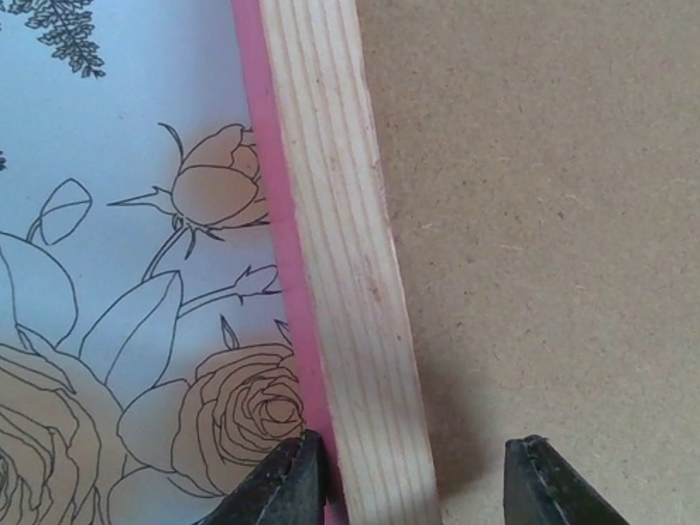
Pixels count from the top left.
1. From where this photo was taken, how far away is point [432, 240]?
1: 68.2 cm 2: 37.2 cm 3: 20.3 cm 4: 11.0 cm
4
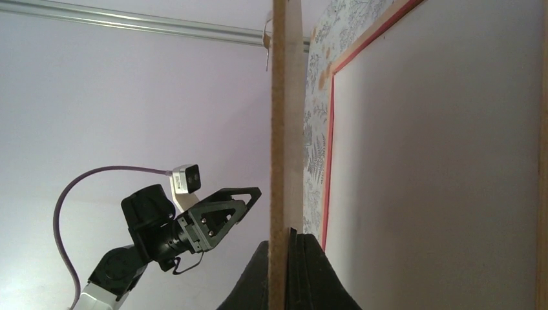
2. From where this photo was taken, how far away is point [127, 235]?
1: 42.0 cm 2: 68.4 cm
2
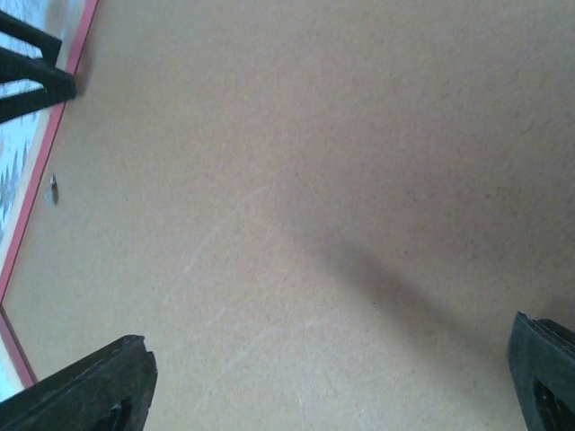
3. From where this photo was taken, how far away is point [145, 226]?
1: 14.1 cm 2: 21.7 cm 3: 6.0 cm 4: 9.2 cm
2
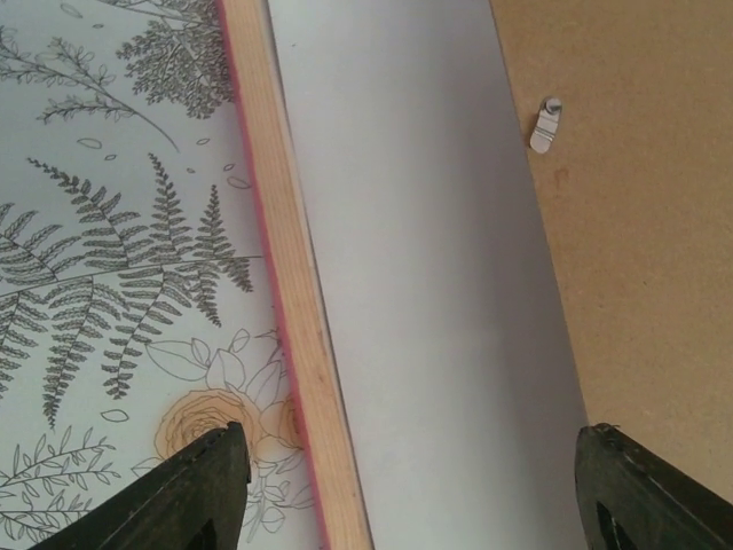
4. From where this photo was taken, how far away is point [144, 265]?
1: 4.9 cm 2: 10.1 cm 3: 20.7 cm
3
